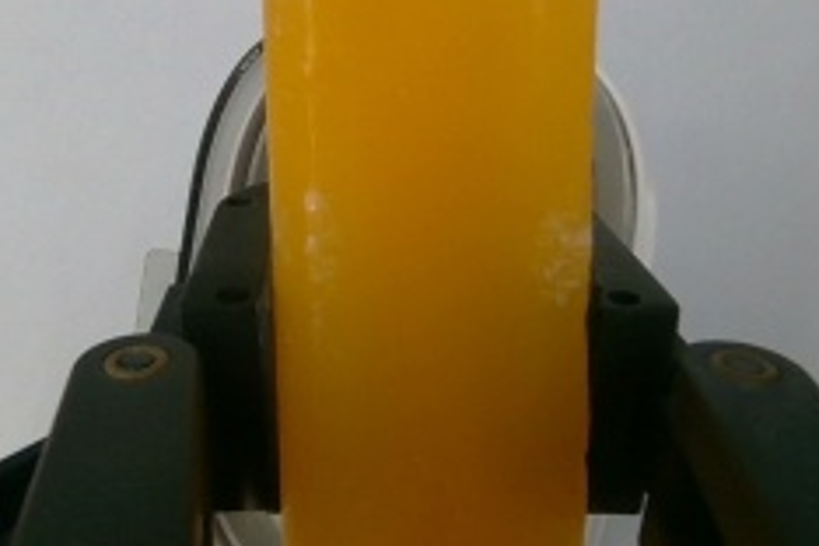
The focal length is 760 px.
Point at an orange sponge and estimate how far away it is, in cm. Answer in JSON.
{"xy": [435, 281], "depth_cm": 7.7}
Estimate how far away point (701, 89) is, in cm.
18.5
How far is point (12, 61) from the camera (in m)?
0.220
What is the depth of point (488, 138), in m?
0.076
